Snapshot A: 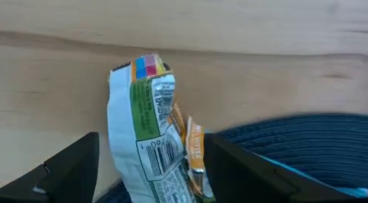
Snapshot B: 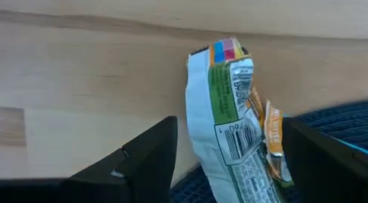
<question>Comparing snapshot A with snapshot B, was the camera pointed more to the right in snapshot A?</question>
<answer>yes</answer>
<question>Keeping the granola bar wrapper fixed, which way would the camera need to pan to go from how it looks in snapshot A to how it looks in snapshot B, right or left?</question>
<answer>left</answer>
